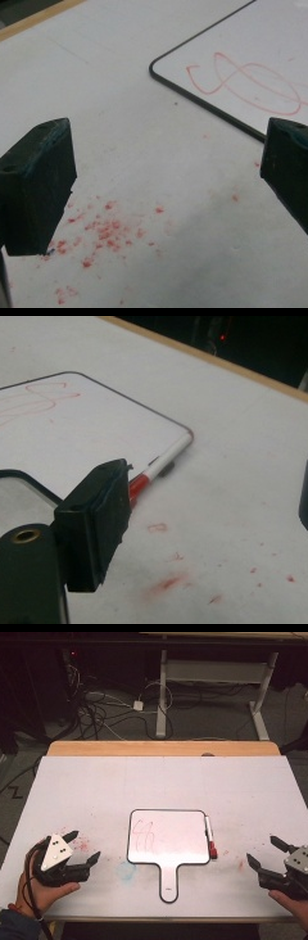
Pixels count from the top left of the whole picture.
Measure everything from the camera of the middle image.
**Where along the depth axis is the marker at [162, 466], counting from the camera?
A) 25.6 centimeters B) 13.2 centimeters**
A

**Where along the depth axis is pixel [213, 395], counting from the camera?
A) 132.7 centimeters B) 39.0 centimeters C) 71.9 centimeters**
B

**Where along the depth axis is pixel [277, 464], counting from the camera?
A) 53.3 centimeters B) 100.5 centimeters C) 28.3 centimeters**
C

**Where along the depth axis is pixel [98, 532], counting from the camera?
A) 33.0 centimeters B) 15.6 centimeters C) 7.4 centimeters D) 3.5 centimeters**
C

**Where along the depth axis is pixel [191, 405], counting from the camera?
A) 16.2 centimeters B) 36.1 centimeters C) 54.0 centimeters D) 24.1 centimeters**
B

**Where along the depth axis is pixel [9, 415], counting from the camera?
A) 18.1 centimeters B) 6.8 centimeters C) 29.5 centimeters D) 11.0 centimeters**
C

